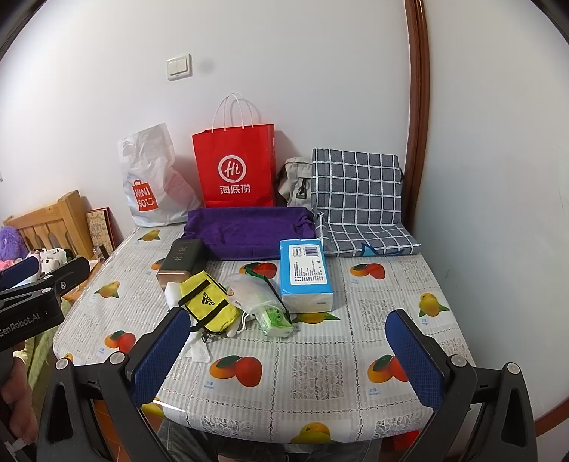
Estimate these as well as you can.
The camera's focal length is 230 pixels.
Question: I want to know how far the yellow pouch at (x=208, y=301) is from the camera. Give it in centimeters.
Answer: 36.3 centimeters.

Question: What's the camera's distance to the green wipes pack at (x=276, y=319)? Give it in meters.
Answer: 0.339 meters.

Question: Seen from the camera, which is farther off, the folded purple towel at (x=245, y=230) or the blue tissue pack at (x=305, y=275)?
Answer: The folded purple towel.

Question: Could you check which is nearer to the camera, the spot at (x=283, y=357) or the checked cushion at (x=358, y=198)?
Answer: The spot at (x=283, y=357).

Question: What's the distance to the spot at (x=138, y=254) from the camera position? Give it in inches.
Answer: 22.4 inches.

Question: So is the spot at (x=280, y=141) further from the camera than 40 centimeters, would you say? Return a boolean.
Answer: True

